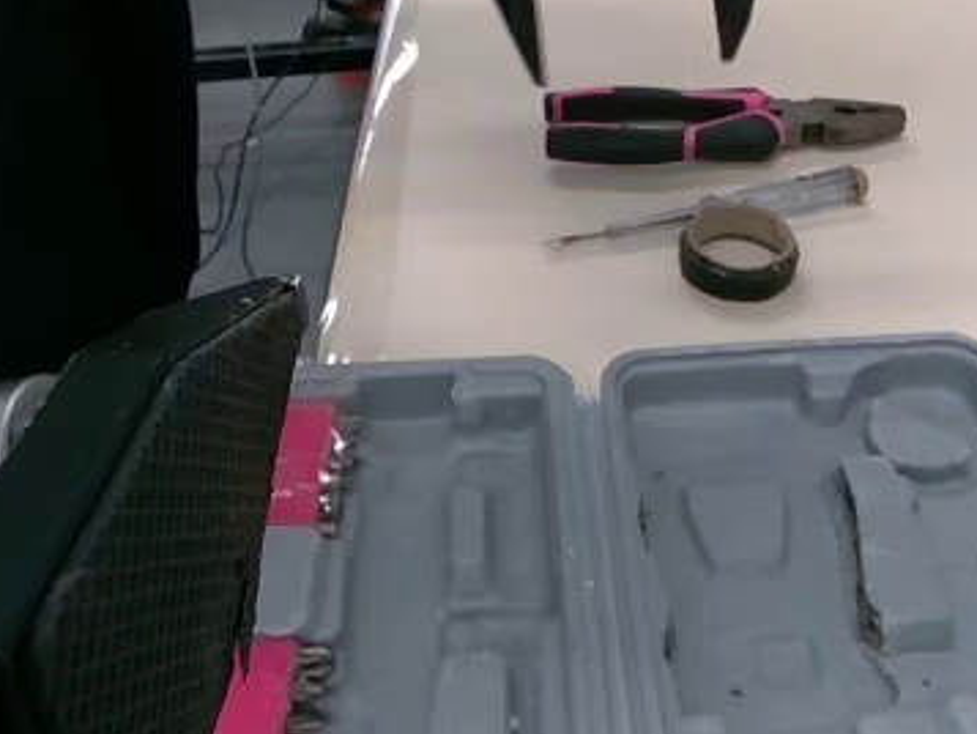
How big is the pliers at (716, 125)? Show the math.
Physical span: about 14.8 cm
Edge pixels: (548, 125), (904, 125)
Span in the image = 904 - 548 = 356 px
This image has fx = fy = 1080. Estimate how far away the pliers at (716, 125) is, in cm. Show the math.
Distance from the camera = focal length * physical span / span in the image = 1080 * 14.8 / 356 = 44.9 cm
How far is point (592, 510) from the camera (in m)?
0.28
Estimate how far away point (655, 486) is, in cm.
29.4
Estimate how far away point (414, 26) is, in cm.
55.7
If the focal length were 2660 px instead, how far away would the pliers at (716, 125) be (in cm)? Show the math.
Distance from the camera = focal length * physical span / span in the image = 2660 * 14.8 / 356 = 110.6 cm
